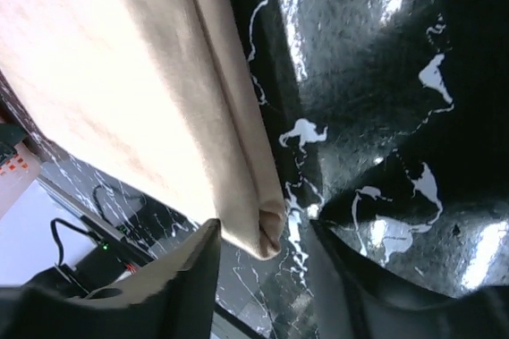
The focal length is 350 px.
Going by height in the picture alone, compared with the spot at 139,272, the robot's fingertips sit higher.
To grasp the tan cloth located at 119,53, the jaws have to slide left.
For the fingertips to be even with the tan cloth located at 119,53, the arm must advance 3.8 cm.
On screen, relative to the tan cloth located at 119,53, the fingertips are lower.
